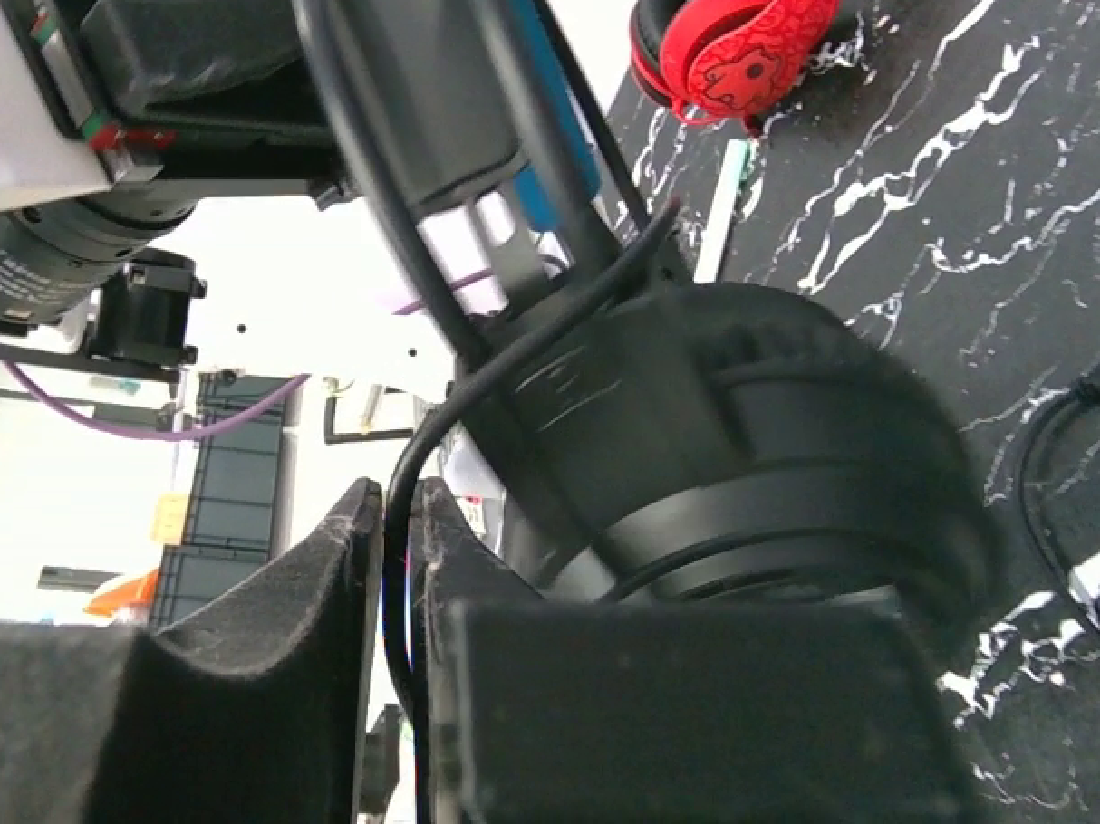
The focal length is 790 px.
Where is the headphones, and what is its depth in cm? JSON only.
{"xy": [729, 31], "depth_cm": 42.5}
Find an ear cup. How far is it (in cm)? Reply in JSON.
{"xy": [655, 19], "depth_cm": 48.1}
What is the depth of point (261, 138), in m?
0.20
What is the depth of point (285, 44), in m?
0.18
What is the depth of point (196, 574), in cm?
254.2
